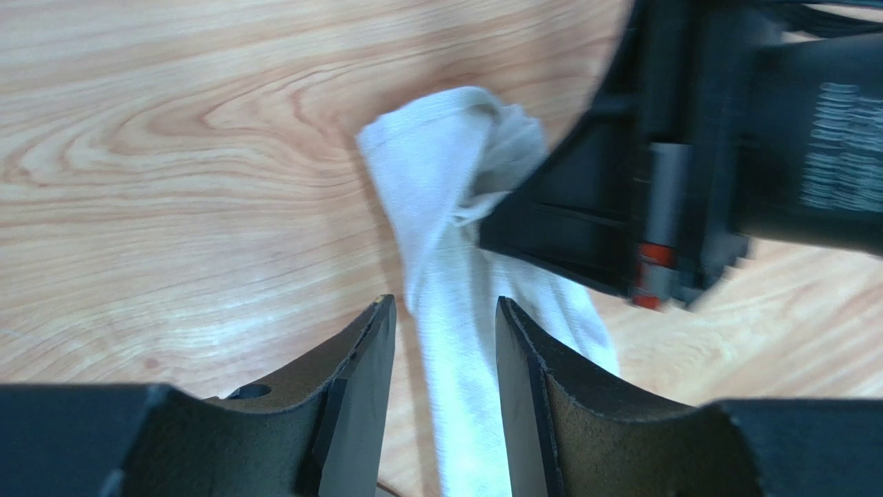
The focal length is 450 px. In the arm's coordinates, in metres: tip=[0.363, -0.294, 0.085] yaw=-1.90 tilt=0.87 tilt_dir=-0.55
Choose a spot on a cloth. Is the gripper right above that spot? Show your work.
Cloth: pixel (445, 197)
Spot straight below the gripper: (413, 288)
Error right in the picture ≈ 0.011 m
Error up in the picture ≈ 0.042 m
Picture right, in the arm's axes = (cos(yaw), sin(yaw)) = (cos(-1.90), sin(-1.90)) = (-0.323, -0.946)
Picture up, in the arm's axes = (-sin(yaw), cos(yaw)) = (0.946, -0.323)
Move = error right × picture right + error up × picture up = 0.011 × (-0.323, -0.946) + 0.042 × (0.946, -0.323) = (0.036, -0.024) m
Target = tip + move = (0.363, -0.294) + (0.036, -0.024) = (0.399, -0.318) m
Distance to move = √(0.036² + (-0.024)²) = 0.043 m
Lined up (within 0.02 m)? 0.043 ≥ 0.02, so no
